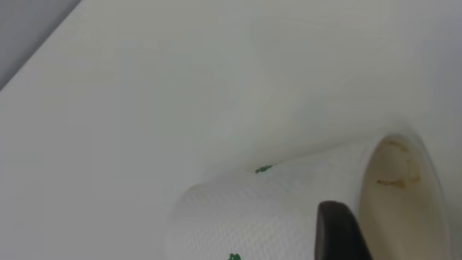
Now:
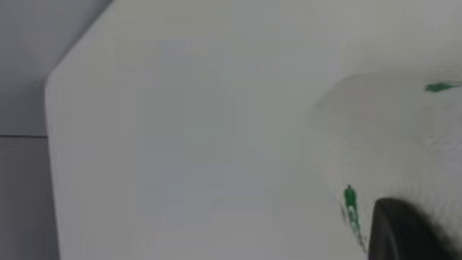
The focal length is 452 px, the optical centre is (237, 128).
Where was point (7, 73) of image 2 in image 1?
out of view
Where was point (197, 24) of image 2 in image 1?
[70, 137]
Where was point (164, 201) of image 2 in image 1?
out of view
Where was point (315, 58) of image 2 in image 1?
[172, 161]
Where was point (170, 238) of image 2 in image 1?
out of view
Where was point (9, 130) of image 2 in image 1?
out of view
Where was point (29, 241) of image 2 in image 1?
out of view
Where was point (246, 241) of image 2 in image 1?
out of view
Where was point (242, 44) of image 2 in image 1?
[112, 152]
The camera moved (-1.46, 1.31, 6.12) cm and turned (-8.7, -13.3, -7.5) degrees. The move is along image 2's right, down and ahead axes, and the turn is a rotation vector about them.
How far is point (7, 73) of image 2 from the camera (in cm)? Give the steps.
In image 1: out of view, so can't triangulate
Depth by eye ≈ 60.7 cm
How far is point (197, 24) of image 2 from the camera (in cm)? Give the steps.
In image 1: (70, 137)
Lens distortion: small
Corrected for the turn = (70, 137) rotated by (8.7, 13.3, 7.5) degrees = (185, 55)
Parallax in y = 55 - 24 = 31 px
Pixels from centre = 55 - 128 = -73 px
Depth = (focal length × move down - pixels from centre × move ahead) / parallax = (452 × 1.31 - (-73) × 6.12) / 31 = (592.12 - (-446.76)) / 31 = 1038.88 / 31 = 33.5 cm
